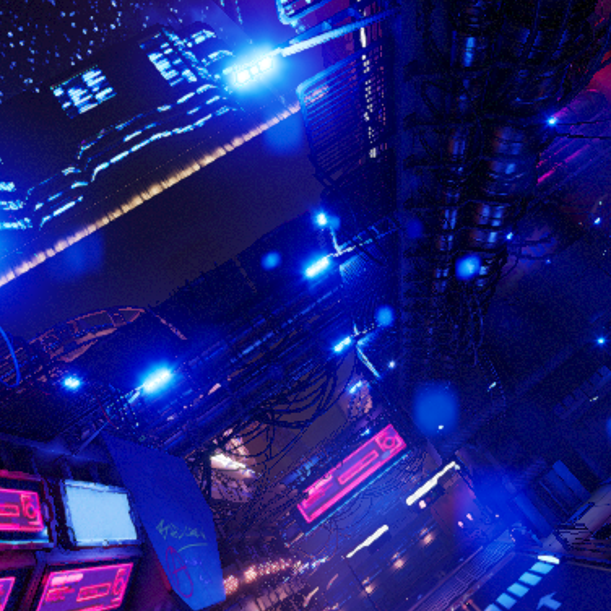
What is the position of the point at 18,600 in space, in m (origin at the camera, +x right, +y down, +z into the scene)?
(-5.61, 5.78, 11.51)

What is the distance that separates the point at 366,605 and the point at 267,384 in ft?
188

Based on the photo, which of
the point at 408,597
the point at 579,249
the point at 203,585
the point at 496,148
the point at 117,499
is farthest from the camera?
the point at 408,597

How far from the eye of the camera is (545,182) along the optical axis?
2863 centimetres

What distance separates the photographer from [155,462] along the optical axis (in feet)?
69.0

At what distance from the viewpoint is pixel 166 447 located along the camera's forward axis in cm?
2670

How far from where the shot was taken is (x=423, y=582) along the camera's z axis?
63174 millimetres

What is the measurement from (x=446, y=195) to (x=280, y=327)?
15384 millimetres

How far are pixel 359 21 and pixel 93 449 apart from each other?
1448cm

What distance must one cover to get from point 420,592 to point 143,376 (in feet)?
147

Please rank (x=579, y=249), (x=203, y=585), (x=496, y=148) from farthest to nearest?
(x=579, y=249) > (x=203, y=585) > (x=496, y=148)

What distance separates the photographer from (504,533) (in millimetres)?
48099

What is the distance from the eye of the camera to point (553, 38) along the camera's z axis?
9.36 m

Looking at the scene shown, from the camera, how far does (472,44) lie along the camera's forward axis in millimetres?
9586

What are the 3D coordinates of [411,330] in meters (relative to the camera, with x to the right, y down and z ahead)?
(5.42, 1.16, 25.78)

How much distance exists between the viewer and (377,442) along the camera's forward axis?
5495 centimetres

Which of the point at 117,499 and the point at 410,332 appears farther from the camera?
the point at 410,332

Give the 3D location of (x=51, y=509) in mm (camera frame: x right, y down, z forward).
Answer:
(-5507, 4408, 12507)

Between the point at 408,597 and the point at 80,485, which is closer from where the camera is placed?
the point at 80,485

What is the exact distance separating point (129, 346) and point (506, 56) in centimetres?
2109

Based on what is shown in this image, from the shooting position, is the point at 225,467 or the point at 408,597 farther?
the point at 408,597

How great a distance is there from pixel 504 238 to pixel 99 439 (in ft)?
48.6

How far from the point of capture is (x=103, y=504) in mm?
14887
